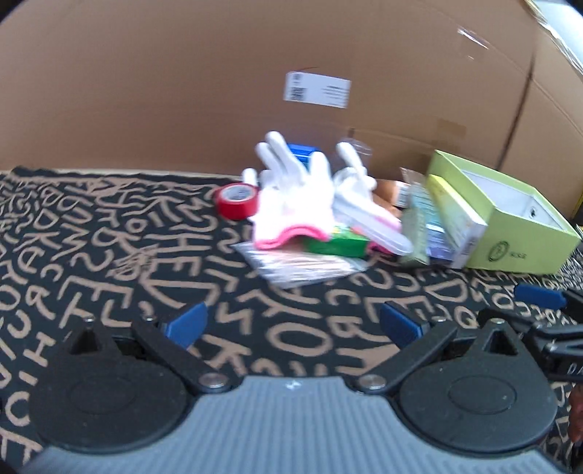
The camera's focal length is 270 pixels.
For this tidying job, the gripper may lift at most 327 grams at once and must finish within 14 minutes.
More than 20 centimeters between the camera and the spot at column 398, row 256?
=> Yep
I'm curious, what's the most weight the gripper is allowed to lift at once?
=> 327 grams
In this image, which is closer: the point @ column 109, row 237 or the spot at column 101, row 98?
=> The point @ column 109, row 237
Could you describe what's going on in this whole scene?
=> A pile of small items, including plastic-wrapped things and a round red object, sits on a dark cloth with a pale swirling pattern. An open green box stands to the right, and a tall brown cardboard panel rises behind everything. Black gripper parts with blue pieces reach in from the bottom and right edges.
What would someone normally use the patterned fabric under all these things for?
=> It is normally used as a cloth to cover and protect a surface such as a table.
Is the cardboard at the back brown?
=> Yes, the cardboard at the back is brown.
